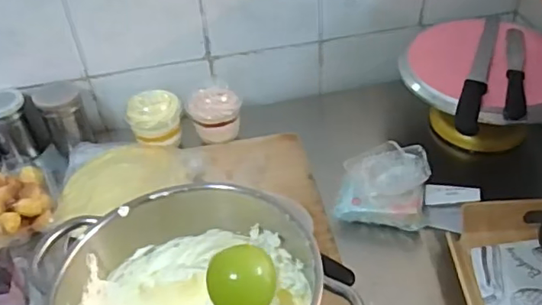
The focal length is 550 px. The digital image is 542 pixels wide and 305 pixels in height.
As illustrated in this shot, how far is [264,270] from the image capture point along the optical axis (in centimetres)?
21.0

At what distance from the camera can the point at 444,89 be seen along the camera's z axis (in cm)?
81.9

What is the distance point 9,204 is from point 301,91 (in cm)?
51.9

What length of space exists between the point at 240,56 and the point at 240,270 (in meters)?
0.792

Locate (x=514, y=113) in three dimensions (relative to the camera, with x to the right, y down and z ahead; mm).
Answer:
(348, -56, 759)

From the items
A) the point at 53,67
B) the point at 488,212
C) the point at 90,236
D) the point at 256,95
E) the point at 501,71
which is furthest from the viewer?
the point at 256,95

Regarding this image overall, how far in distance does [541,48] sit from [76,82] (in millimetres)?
769

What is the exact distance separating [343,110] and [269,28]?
0.232m

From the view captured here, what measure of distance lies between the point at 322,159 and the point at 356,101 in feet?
0.446

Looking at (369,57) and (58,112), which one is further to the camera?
(369,57)

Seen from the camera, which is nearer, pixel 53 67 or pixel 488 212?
pixel 488 212

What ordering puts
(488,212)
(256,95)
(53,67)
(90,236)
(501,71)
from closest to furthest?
(90,236) < (488,212) < (501,71) < (53,67) < (256,95)

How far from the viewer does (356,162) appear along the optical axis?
829mm

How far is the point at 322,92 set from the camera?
1.044 meters

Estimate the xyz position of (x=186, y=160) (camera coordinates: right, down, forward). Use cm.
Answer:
(-12.8, 1.2, 85.4)

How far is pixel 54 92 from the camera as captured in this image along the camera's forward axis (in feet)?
2.976

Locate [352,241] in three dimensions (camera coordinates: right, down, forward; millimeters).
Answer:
(118, 129, 789)

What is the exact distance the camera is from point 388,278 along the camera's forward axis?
74.4 centimetres

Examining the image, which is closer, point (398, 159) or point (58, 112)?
point (398, 159)

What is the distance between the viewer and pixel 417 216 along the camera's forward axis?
761 millimetres

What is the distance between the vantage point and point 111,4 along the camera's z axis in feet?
2.900

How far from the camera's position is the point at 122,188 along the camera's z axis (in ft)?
2.755

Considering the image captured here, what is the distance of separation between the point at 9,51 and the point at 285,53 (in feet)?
1.446
